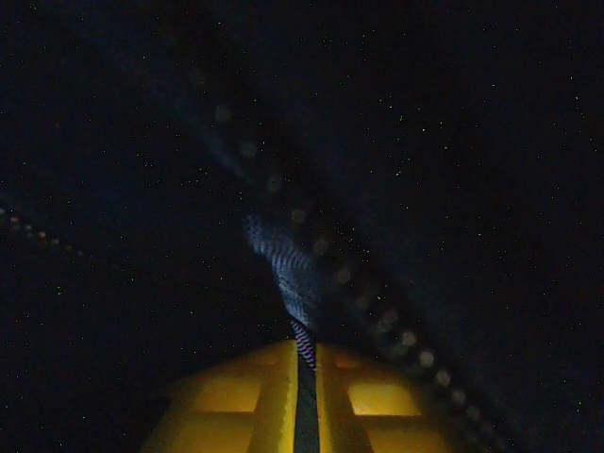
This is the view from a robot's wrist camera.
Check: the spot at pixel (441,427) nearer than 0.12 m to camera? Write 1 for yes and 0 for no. 1
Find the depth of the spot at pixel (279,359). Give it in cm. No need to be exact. 8 cm
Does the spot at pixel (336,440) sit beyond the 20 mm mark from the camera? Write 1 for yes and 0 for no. 1
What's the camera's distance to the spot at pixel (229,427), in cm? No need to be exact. 6 cm
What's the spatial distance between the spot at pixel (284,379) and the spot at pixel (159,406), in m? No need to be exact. 0.02 m
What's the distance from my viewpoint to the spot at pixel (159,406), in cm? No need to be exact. 6 cm
